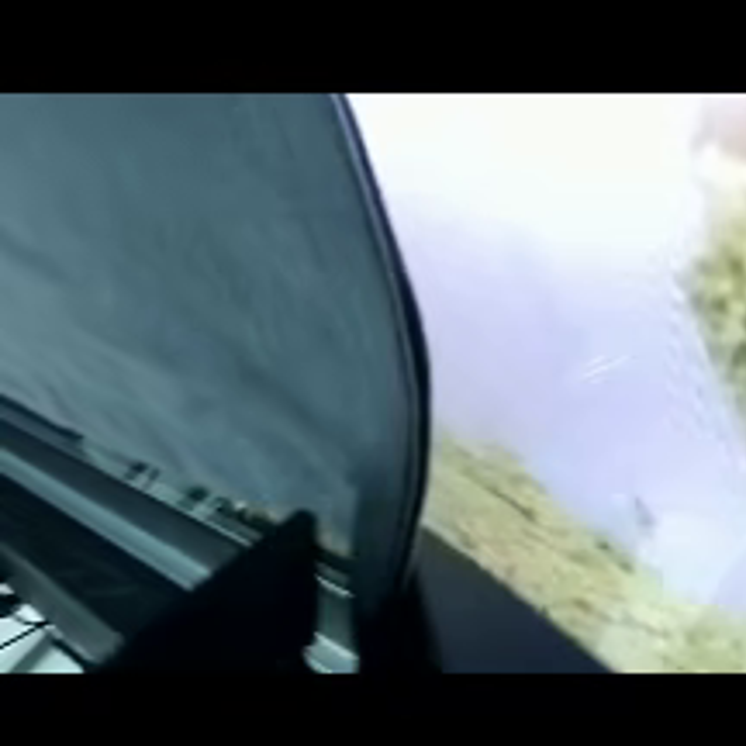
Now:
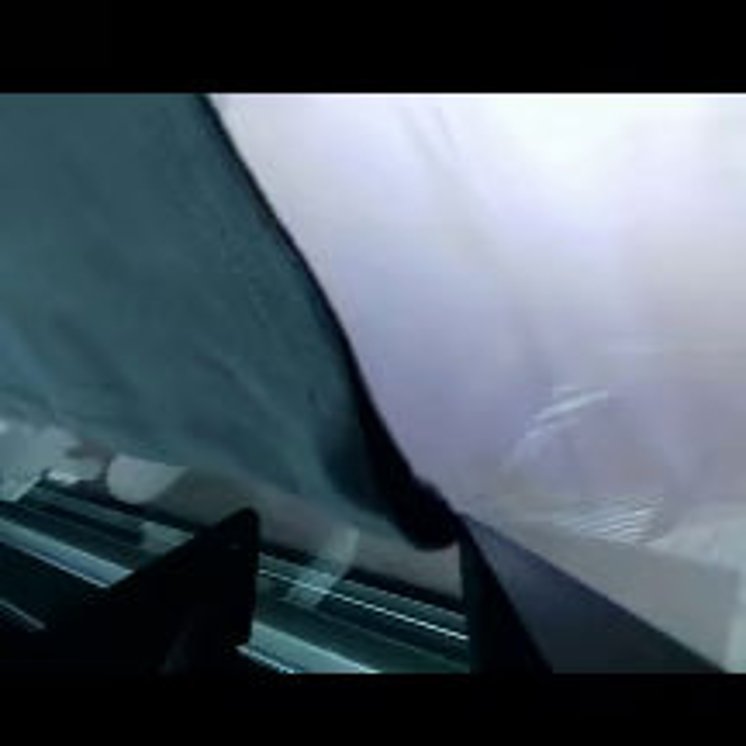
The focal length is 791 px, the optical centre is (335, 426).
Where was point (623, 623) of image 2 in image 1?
on the gripper
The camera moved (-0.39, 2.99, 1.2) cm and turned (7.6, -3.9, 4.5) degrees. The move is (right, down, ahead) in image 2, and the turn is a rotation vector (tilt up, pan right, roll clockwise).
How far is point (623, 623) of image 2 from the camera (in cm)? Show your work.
Same point in image 1: it moves with the camera, so can't triangulate
Depth by eye ≈ 15.4 cm
